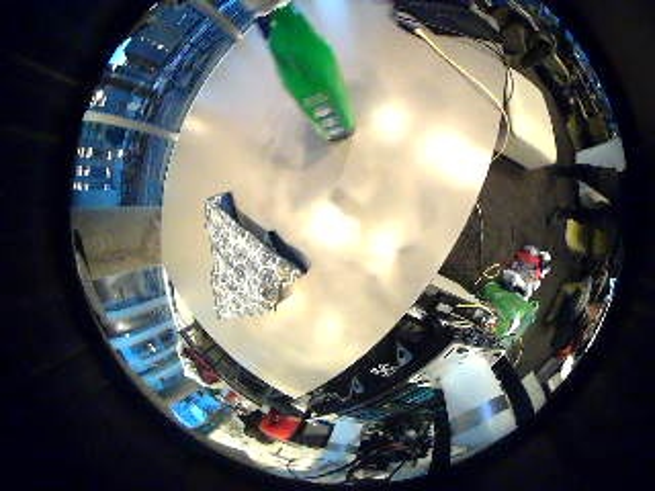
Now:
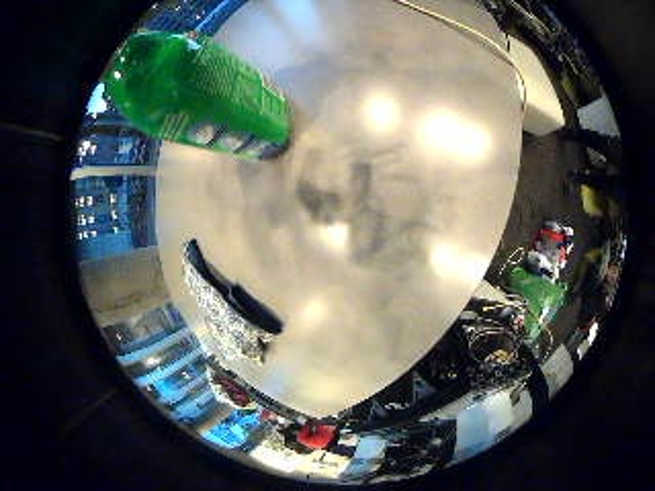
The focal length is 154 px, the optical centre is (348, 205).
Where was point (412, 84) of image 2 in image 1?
[429, 117]
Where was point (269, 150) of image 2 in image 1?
[340, 134]
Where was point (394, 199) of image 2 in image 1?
[409, 179]
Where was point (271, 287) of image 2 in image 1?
[309, 232]
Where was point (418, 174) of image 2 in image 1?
[424, 168]
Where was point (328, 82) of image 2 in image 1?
[380, 102]
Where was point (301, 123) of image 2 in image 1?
[359, 124]
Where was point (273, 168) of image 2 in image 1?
[334, 147]
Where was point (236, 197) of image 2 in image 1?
[295, 161]
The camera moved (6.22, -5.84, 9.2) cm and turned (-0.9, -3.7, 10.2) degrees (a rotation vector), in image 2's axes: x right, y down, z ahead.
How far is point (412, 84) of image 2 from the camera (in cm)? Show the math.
Match in image 1: (429, 117)
Lens distortion: too large to triangulate
Estimated depth: about 12.5 cm
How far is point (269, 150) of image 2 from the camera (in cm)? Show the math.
Match in image 1: (340, 134)
Lens distortion: too large to triangulate
Estimated depth: about 13.9 cm
